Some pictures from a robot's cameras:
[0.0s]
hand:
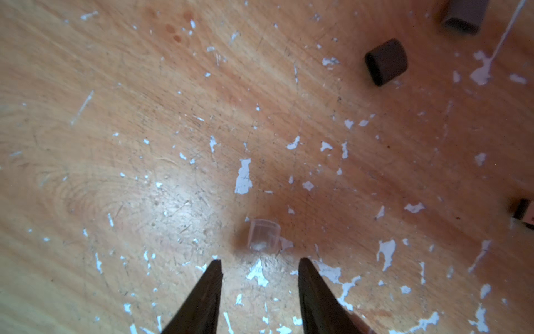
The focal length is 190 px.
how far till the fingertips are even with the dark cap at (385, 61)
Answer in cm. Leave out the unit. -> 4.3
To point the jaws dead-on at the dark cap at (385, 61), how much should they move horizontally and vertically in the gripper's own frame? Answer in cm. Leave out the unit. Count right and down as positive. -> 6.1, -8.8
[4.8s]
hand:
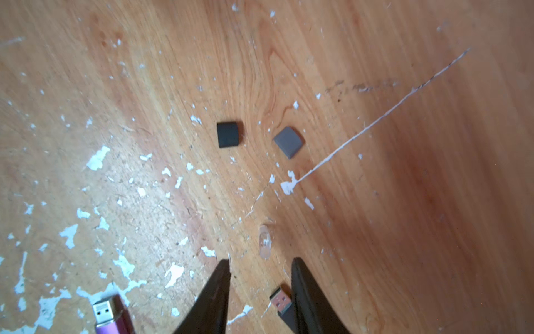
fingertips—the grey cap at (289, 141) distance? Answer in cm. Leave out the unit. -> 8.1
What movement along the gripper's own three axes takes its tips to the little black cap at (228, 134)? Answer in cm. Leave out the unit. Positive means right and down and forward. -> -2.5, -4.5, 6.6
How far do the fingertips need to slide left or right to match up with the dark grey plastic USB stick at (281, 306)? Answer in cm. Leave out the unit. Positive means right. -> 1.5
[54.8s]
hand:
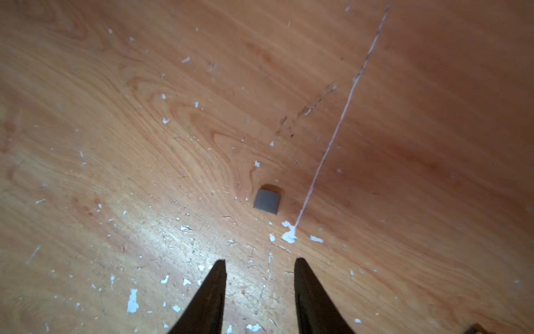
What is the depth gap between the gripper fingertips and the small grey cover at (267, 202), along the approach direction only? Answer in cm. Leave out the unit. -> 5.3
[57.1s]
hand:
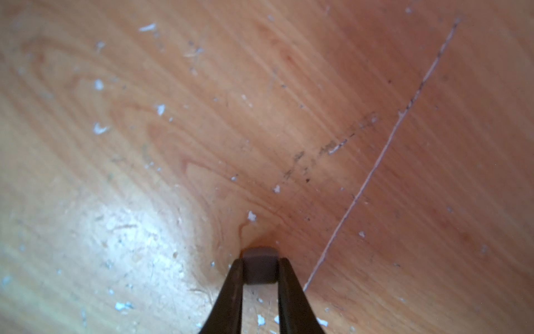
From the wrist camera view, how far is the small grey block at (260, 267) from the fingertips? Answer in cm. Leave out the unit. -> 0.2
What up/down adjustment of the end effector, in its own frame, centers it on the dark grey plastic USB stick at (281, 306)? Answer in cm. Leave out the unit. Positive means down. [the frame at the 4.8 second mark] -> 6.8
